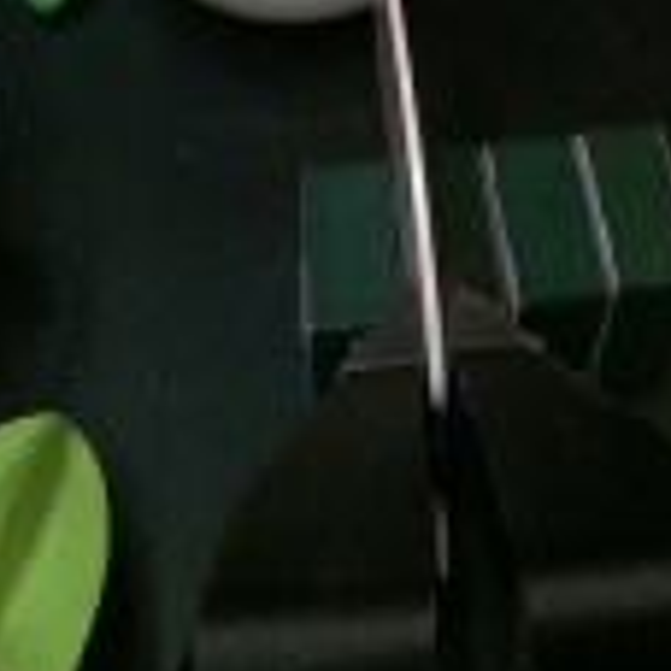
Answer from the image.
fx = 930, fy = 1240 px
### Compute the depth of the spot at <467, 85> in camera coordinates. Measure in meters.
0.304 meters.

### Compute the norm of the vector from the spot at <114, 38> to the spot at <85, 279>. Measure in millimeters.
75 millimeters.

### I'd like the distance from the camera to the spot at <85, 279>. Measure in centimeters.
27.1 centimeters.

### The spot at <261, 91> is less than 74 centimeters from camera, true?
Yes.

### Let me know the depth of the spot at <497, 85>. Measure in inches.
11.9 inches.

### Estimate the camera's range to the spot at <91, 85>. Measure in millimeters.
302 millimeters.

